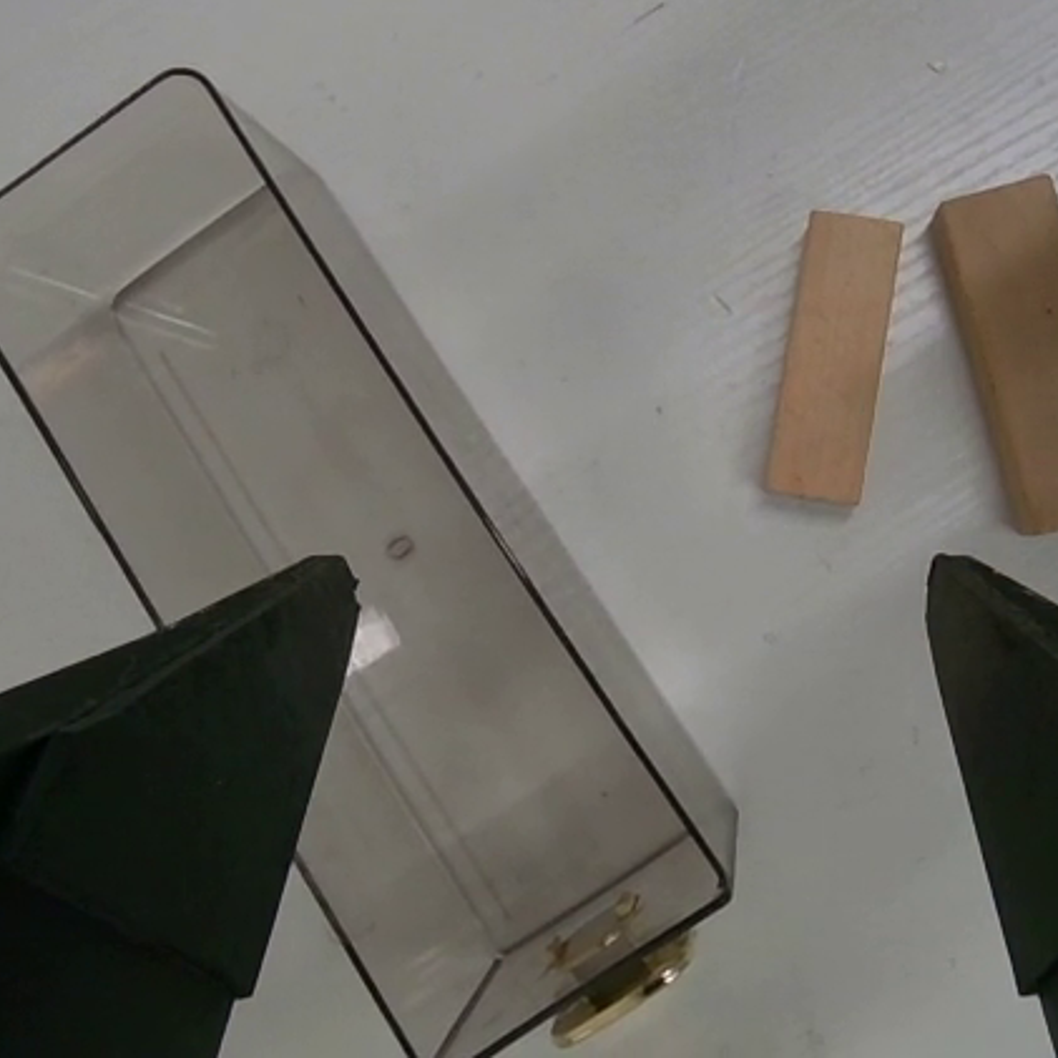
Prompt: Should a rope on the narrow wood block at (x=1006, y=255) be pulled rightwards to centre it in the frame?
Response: No.

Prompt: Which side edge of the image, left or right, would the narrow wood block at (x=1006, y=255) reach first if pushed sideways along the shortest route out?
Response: Right.

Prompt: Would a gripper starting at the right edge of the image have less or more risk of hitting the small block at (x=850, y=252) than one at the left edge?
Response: More.

